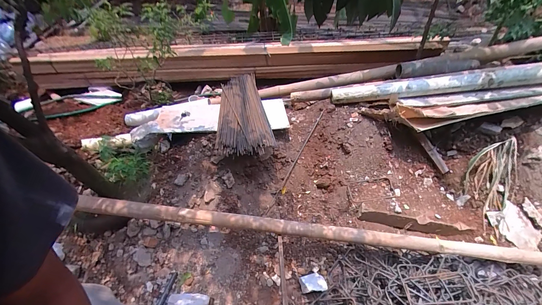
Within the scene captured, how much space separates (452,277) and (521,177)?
868mm

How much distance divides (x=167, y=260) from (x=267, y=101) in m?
1.179

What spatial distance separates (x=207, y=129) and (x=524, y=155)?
196.2cm

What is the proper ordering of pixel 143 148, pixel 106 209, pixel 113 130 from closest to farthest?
pixel 106 209 → pixel 143 148 → pixel 113 130

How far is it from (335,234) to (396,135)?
29.82 inches

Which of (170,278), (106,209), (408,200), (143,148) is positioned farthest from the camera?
(143,148)

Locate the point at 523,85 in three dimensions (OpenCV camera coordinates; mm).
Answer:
(1518, -404, 1508)

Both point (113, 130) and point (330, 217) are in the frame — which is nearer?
point (330, 217)

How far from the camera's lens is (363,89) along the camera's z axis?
161.2 cm

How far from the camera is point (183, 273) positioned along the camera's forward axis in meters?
1.311

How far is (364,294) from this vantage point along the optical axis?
1.186 meters

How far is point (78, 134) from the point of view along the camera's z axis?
5.862ft

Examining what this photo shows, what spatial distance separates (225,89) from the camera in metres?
1.968

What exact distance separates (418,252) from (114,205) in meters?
1.580

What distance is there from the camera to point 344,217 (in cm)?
142.3

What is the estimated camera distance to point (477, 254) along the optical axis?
1.213 m

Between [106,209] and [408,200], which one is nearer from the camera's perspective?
[106,209]

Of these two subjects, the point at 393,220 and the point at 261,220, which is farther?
the point at 393,220

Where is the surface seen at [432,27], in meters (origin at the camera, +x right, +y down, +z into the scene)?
(1.326, -1.021, 2.053)

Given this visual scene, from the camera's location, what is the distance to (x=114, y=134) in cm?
175.5

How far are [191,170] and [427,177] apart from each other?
1448 millimetres

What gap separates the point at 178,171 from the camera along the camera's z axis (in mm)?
1439

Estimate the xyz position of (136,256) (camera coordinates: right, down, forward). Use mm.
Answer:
(-727, 563, 1351)
